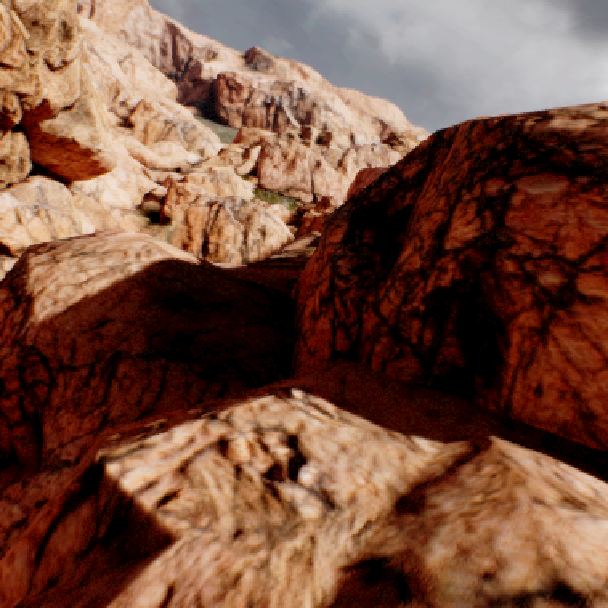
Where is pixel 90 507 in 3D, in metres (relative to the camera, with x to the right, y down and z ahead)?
(-2.48, 2.31, 6.47)

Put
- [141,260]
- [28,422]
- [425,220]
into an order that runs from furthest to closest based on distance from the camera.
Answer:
[141,260]
[28,422]
[425,220]

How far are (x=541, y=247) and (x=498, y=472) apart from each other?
12.1 ft

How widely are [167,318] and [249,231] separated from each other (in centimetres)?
3118

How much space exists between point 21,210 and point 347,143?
39279 mm

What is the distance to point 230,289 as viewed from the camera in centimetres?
1717

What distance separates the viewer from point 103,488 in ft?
21.2

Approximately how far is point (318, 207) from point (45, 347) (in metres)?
41.6

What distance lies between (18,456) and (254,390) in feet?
25.4

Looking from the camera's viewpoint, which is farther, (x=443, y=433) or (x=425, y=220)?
(x=425, y=220)

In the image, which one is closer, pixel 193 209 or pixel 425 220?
pixel 425 220

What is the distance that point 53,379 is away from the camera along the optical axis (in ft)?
45.2

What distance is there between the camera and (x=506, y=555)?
4.89m

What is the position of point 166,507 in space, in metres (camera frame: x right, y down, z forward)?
(-1.45, 2.09, 5.84)

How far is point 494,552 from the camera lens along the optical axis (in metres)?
4.96

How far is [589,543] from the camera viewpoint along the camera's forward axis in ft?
16.3

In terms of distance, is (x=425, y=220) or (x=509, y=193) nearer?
(x=509, y=193)

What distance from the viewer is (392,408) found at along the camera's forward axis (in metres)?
8.37

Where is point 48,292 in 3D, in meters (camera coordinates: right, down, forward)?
(-7.38, -0.44, 15.24)

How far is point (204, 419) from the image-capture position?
304 inches

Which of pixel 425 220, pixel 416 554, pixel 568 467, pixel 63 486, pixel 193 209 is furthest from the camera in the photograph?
pixel 193 209

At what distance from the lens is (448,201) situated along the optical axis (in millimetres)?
9811

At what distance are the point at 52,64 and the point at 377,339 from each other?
31.0 metres
